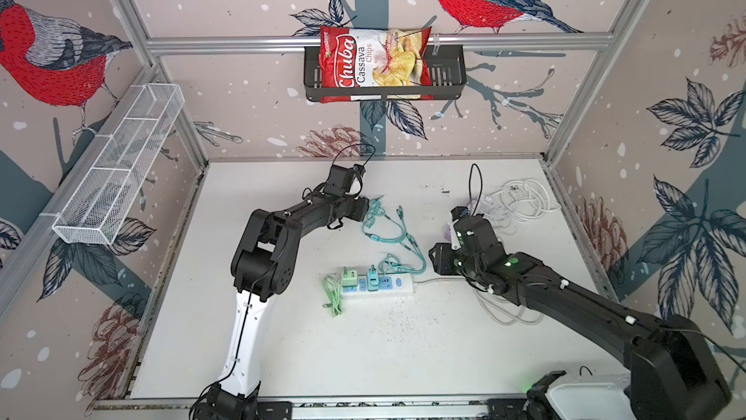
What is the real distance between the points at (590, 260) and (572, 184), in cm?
26.1
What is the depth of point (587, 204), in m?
1.101
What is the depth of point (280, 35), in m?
0.983
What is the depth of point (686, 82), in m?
0.748
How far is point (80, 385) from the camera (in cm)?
73.9
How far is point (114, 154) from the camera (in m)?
0.803
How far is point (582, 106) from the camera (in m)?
1.107
